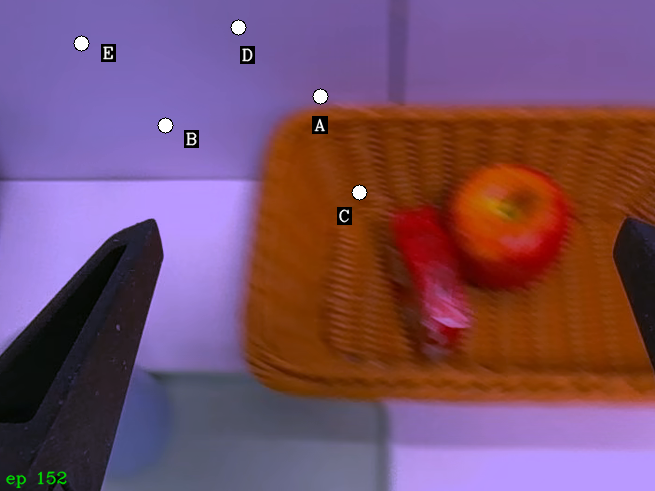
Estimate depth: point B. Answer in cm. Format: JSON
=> {"result_cm": 44.8}
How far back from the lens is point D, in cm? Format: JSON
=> {"result_cm": 36.8}
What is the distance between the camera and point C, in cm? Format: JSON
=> {"result_cm": 45.5}
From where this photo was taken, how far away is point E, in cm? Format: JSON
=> {"result_cm": 38.6}
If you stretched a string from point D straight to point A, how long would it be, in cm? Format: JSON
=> {"result_cm": 7.2}
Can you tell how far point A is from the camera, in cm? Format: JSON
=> {"result_cm": 41.2}
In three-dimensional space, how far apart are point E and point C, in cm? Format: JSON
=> {"result_cm": 21.0}
